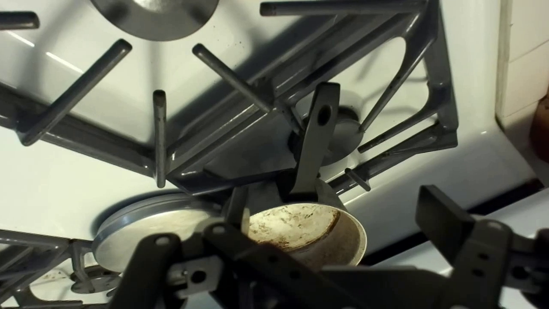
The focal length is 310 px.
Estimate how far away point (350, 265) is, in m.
0.347
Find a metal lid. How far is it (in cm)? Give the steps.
Pixel: (170, 213)
Edges: (94, 254), (200, 199)
Size in the image = sqrt((200 - 94)^2 + (254 - 199)^2) = 119 px
Real size ≈ 12.2 cm
Distance from the camera = focal length * real size / size in the image = 310 * 12.2 / 119 = 31.8 cm
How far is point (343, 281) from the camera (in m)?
0.091
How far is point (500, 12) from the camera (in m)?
0.244
